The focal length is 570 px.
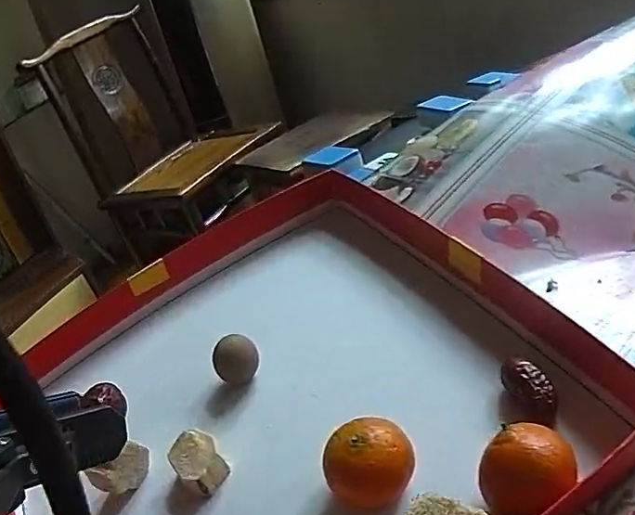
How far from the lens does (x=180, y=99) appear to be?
1.819 meters

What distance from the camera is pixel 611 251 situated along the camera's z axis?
0.299 metres

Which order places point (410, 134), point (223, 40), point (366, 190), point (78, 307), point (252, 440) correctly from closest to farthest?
point (252, 440)
point (366, 190)
point (410, 134)
point (78, 307)
point (223, 40)

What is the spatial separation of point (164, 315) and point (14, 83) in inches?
68.13

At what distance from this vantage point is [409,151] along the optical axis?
1.344 feet

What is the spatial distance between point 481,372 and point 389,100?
1655 millimetres

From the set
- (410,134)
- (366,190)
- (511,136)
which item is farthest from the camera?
(410,134)

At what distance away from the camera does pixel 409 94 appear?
1717 millimetres

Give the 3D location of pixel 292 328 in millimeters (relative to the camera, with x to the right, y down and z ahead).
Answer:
(-13, 36, 295)

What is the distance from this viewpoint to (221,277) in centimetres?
35.5

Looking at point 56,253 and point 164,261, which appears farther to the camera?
point 56,253

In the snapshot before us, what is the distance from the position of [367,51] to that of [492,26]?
45.8 cm

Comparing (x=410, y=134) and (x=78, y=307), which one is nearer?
(x=410, y=134)

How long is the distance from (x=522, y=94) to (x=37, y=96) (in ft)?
5.557

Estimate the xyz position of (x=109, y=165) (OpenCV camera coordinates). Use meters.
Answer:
(-0.644, -0.311, 1.688)

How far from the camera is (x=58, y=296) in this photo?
1610 mm

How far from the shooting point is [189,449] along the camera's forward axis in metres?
0.226

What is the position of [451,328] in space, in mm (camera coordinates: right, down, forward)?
(63, 33, 263)

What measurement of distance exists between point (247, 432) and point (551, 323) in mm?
141

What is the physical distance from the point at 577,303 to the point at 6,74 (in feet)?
6.270

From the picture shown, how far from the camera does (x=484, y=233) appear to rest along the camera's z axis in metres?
0.329

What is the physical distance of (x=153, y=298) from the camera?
34.9 cm

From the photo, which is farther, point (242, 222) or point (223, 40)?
point (223, 40)
